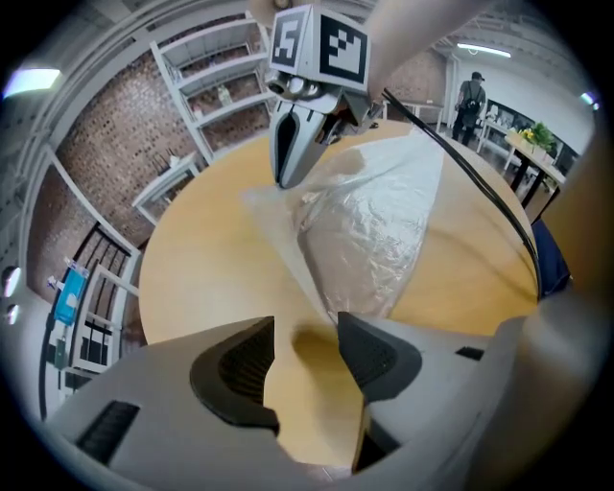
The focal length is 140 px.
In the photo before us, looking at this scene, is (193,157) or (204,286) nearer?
(204,286)

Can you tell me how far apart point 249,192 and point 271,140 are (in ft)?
0.39

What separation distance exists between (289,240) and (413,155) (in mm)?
324

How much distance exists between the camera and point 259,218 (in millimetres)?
209

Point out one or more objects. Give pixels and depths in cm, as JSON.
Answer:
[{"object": "bag", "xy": [370, 221], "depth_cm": 16.4}]

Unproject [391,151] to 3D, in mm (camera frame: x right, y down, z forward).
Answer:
(194, -204, 265)

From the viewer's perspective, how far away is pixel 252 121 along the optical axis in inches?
61.17

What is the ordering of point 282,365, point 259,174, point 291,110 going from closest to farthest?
1. point 282,365
2. point 291,110
3. point 259,174

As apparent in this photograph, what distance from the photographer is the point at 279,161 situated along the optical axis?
0.604 feet

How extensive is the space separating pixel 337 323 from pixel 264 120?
7.821ft

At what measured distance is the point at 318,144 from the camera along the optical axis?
140mm

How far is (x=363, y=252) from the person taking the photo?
14.2 centimetres

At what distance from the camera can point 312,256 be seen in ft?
0.50

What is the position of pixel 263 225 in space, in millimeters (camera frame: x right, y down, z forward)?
(-59, -23, 197)

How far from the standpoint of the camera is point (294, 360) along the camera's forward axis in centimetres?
9.7

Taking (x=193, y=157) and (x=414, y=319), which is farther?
(x=193, y=157)

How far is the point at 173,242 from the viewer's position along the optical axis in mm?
234

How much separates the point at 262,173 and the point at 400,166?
11.62 inches
